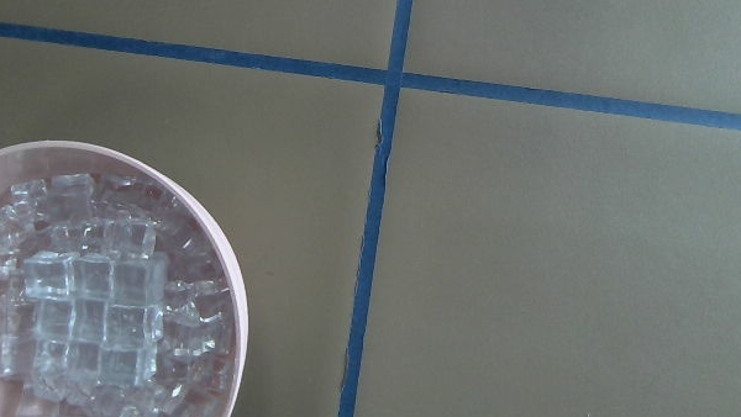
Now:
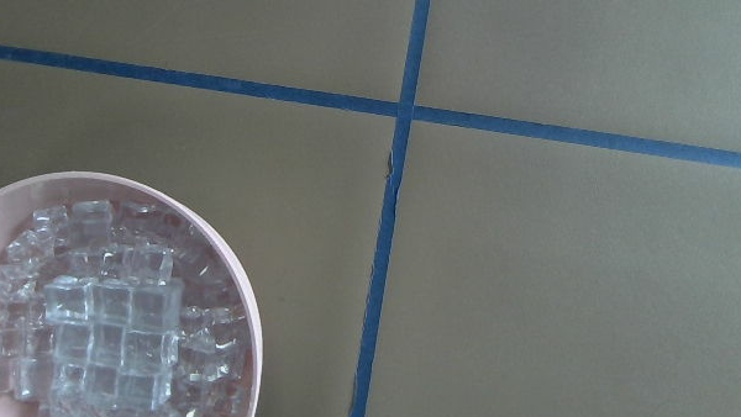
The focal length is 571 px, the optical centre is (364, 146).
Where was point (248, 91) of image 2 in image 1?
[232, 62]
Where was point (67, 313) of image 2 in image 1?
[48, 289]
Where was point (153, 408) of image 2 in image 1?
[138, 384]
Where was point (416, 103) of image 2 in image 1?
[405, 69]
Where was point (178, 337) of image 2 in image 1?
[162, 312]
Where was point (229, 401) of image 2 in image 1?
[216, 376]
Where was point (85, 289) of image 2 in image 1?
[66, 263]
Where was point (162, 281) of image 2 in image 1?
[145, 255]
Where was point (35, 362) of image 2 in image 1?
[17, 339]
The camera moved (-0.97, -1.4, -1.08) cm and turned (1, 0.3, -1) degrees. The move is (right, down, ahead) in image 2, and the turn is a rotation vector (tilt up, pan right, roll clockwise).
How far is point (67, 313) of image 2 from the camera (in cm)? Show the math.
In image 1: (48, 289)
Lens distortion: small
Without the rotation = (48, 289) rotated by (-1, -0.3, 1) degrees = (40, 294)
Parallax in x = 40 - 67 = -27 px
Pixels from centre = 40 - 364 = -324 px
Depth = (focal length * move right - pixels from centre * move ahead) / parallax = (571 * (-0.97) - (-324) * (-1.08)) / (-27) = (-553.87 - 349.92) / (-27) = -903.79 / (-27) = 33.5 cm
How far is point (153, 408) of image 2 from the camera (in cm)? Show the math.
In image 1: (138, 384)
Lens distortion: small
Without the rotation = (138, 384) rotated by (-1, -0.3, 1) degrees = (129, 392)
Parallax in x = 129 - 153 = -24 px
Pixels from centre = 129 - 364 = -235 px
Depth = (focal length * move right - pixels from centre * move ahead) / parallax = (571 * (-0.97) - (-235) * (-1.08)) / (-24) = (-553.87 - 253.8) / (-24) = -807.67 / (-24) = 33.7 cm
